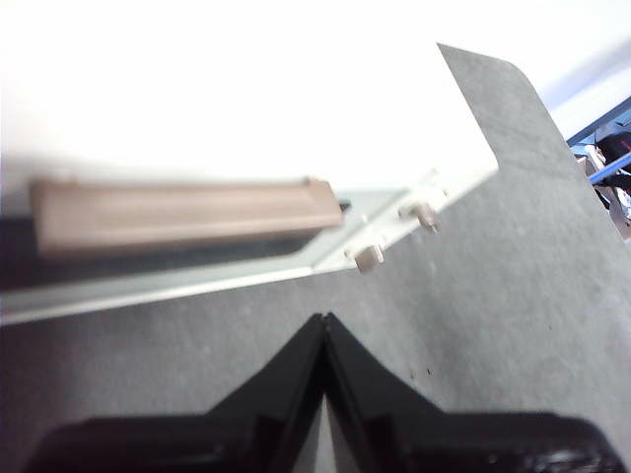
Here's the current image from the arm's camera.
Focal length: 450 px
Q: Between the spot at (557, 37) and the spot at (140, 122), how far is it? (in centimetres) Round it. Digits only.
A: 101
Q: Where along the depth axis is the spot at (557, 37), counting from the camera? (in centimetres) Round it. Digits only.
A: 94
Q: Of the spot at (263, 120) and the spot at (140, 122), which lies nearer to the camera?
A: spot at (140, 122)
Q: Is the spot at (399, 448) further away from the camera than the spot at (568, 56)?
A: nope
